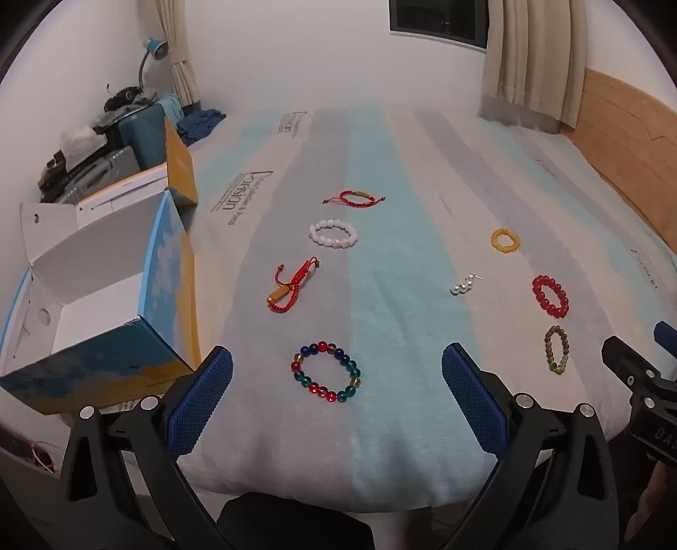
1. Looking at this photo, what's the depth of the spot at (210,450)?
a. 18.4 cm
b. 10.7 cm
a. 18.4 cm
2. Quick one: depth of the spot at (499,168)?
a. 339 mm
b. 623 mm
b. 623 mm
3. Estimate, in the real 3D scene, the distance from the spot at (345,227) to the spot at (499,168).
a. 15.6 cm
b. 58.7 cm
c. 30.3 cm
b. 58.7 cm
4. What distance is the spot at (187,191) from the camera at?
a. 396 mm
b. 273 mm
a. 396 mm
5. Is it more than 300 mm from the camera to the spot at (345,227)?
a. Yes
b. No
a. Yes
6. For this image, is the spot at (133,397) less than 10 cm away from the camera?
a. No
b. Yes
a. No
